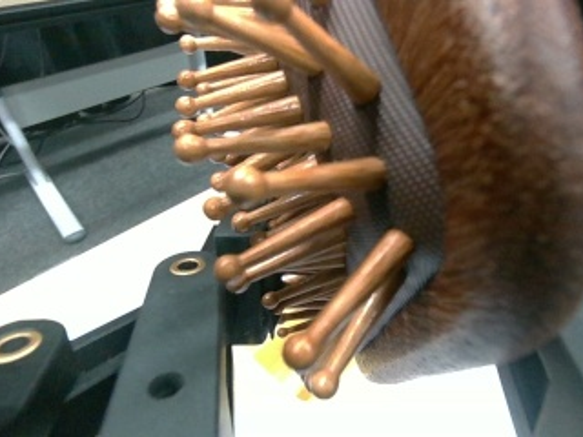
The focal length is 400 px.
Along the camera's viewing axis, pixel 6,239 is 138 centimeters out.
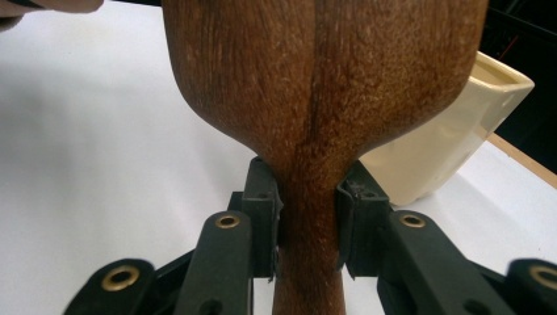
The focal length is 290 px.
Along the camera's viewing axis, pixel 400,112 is 8 centimeters out.
